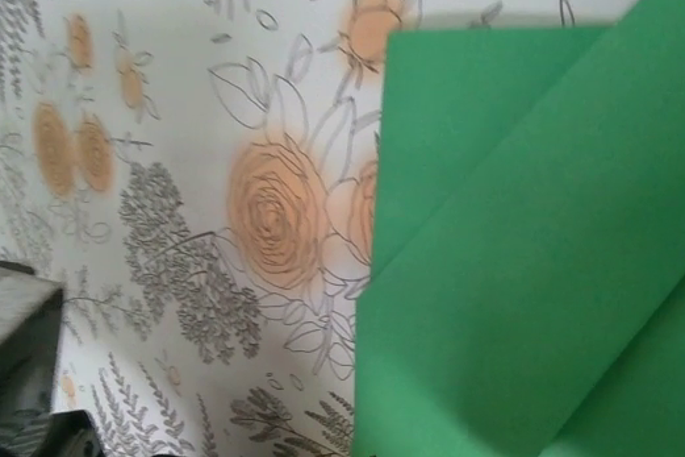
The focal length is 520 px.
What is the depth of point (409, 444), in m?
0.119
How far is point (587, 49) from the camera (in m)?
0.079
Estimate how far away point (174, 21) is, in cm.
14.6
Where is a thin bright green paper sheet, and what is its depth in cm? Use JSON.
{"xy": [498, 316], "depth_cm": 9.6}
